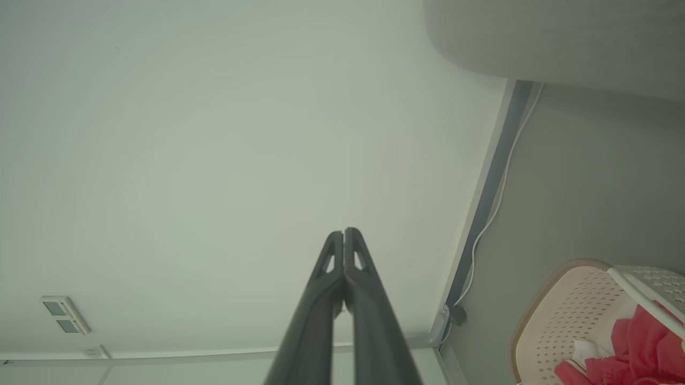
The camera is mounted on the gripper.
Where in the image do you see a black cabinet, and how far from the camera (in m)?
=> I don't see the black cabinet anywhere in the frame.
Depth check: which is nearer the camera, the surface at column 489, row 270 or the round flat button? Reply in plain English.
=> I'd need a view that shows the round flat button, and this one doesn't.
Locate the basket with one point.
=> column 567, row 309
